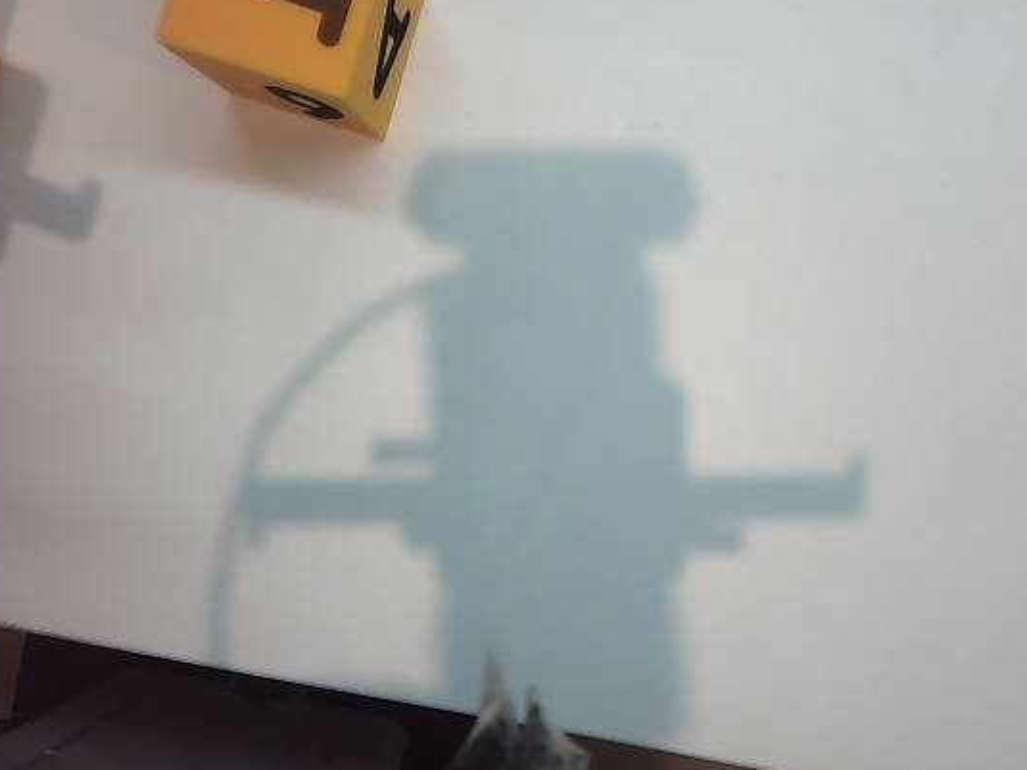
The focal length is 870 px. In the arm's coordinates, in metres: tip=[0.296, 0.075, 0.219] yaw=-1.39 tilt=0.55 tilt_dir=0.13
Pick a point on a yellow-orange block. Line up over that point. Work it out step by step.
Yellow-orange block: at (294, 18)
Spot straight below the gripper: (559, 496)
Offset right in the picture ≈ -0.070 m
Offset up in the picture ≈ 0.130 m
Picture right, in the arm's axes = (cos(yaw), sin(yaw)) = (cos(-1.39), sin(-1.39)) = (0.180, -0.984)
Picture up, in the arm's axes = (-sin(yaw), cos(yaw)) = (0.984, 0.180)
Move = offset right × picture right + offset up × picture up = -0.070 × (0.180, -0.984) + 0.130 × (0.984, 0.180) = (0.115, 0.092) m
Goal = tip + move = (0.296, 0.075) + (0.115, 0.092) = (0.411, 0.167) m
Length of the move = √(0.115² + 0.092²) = 0.147 m
Lined up already (within 0.02 m)? 0.147 ≥ 0.02, so no
